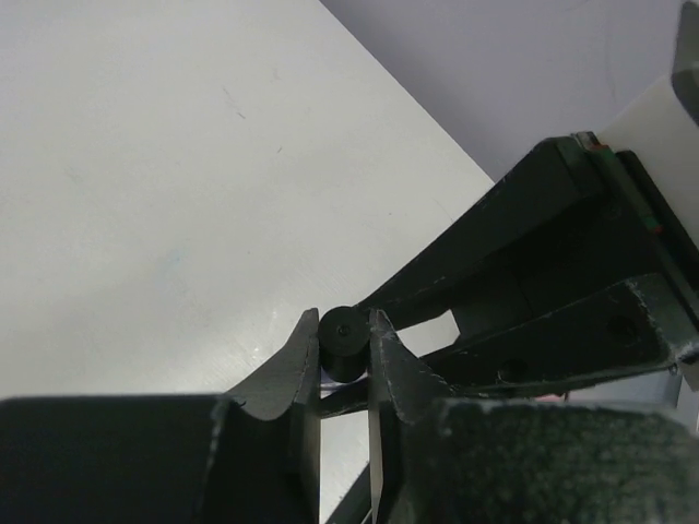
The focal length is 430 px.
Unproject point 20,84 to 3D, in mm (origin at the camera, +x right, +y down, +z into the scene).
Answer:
(-363, -202, 464)

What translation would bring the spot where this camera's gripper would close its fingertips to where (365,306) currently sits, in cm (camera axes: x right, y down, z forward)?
(0.7, -0.4, 0.4)

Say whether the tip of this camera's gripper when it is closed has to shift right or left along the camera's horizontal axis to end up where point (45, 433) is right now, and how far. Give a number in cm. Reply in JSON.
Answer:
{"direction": "left", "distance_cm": 2.2}

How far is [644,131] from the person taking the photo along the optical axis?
11.6cm

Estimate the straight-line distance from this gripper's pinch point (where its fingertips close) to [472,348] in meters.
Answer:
0.043

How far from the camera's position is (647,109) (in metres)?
0.115

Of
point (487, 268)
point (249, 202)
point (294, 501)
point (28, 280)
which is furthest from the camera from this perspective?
point (249, 202)

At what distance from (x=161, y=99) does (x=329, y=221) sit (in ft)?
0.842

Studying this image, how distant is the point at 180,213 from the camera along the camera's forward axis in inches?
19.02

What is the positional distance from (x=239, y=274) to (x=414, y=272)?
0.366m

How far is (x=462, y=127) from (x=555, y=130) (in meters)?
0.152

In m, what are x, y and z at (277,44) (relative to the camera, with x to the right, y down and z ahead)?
(-0.112, -0.341, 0.645)

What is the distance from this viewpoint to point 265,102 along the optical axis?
594 mm

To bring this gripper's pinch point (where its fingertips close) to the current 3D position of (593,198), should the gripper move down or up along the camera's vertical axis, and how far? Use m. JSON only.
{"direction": "up", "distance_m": 0.036}

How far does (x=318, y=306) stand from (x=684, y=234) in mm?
419

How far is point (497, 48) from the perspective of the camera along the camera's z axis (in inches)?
25.54

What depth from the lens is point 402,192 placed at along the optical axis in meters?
0.630

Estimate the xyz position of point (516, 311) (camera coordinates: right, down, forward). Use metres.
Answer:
(0.059, 0.015, 0.152)

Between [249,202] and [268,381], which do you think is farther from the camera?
[249,202]

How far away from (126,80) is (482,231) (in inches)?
21.38

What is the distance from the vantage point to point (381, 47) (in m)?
0.751

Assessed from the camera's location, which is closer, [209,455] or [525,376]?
[209,455]

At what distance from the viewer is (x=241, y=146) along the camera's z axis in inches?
21.65

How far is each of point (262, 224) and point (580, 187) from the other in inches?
17.36

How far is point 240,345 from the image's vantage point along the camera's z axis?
0.454 m

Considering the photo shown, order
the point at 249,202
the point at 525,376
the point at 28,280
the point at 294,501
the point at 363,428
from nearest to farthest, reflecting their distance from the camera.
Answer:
1. the point at 294,501
2. the point at 525,376
3. the point at 28,280
4. the point at 363,428
5. the point at 249,202

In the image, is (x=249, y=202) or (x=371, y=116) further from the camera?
(x=371, y=116)
